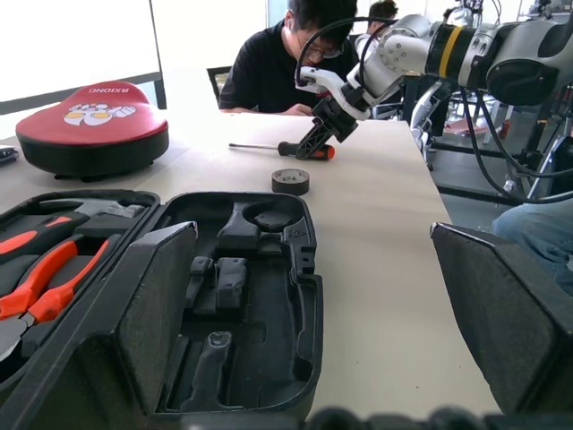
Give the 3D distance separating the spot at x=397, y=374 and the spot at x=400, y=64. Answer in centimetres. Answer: Approximately 36 centimetres
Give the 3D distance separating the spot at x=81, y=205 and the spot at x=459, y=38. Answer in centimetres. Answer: Approximately 43 centimetres
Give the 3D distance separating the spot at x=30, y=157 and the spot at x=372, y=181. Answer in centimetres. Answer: Approximately 44 centimetres
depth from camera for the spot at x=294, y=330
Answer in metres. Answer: Approximately 0.23 metres
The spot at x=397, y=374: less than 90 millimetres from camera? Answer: No
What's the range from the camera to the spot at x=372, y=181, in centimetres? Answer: Approximately 47 centimetres
